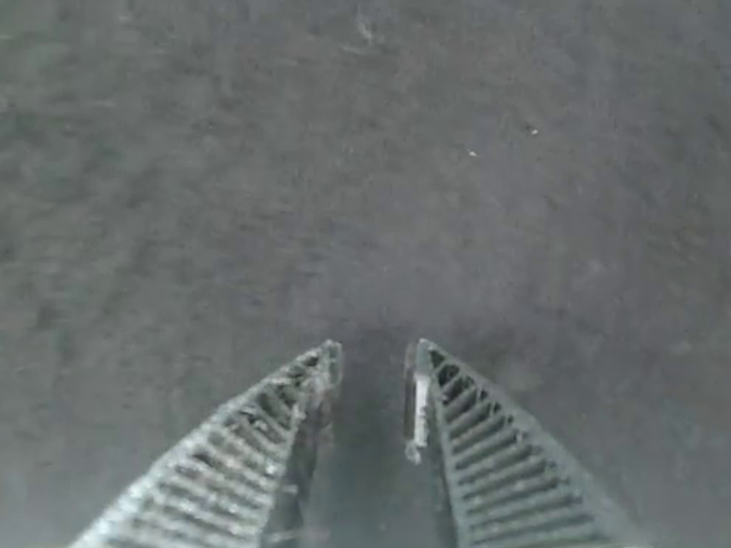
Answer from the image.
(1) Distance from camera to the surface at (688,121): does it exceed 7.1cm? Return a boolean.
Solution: True
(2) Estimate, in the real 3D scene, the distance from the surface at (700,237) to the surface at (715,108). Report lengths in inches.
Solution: 1in
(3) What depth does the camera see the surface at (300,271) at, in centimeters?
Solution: 13cm
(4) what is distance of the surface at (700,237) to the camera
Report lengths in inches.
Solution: 6in
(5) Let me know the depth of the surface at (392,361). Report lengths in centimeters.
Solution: 13cm
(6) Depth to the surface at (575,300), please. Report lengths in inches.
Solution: 5in
